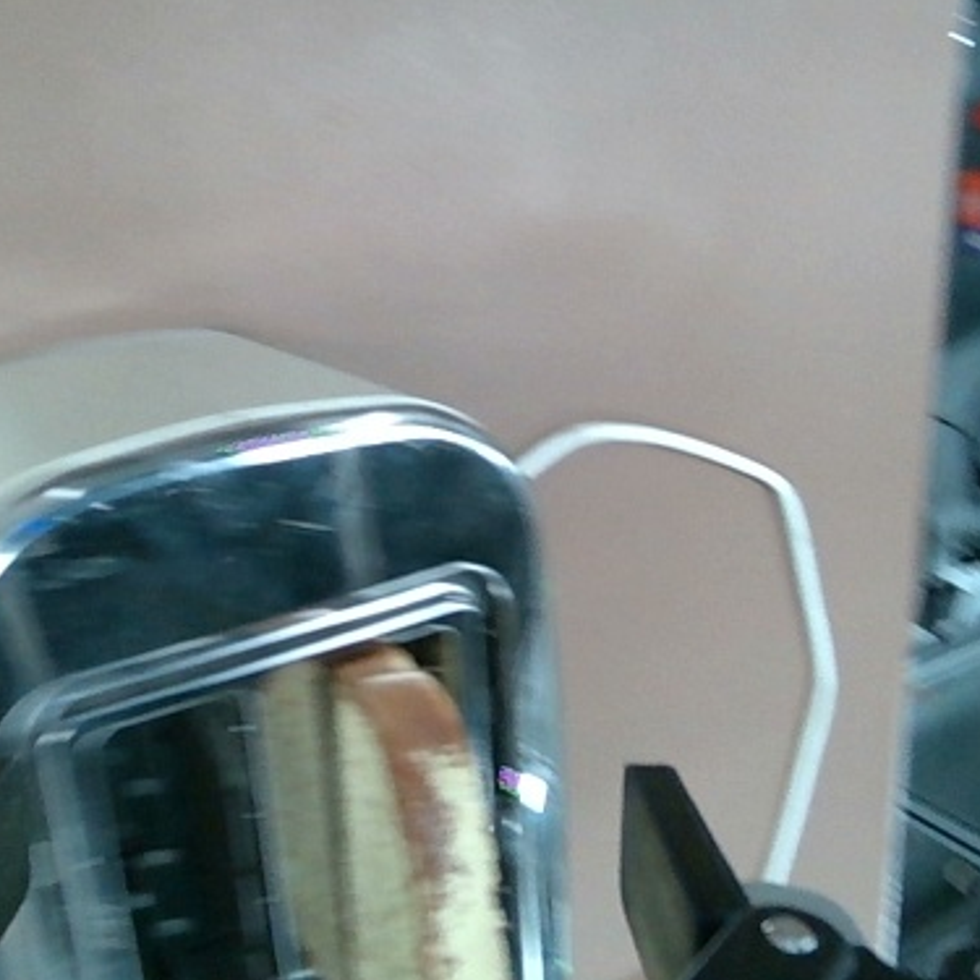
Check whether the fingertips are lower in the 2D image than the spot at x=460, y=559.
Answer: Yes.
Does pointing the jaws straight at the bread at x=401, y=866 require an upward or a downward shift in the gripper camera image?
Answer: Down, in the camera frame.
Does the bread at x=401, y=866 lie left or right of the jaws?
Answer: My answer: right.
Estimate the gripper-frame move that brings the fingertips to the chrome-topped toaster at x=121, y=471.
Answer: Should be 0.046 metres left, 0.043 metres up and 0.048 metres forward.
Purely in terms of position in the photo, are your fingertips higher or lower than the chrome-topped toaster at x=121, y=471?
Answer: The fingertips are lower in the photo.
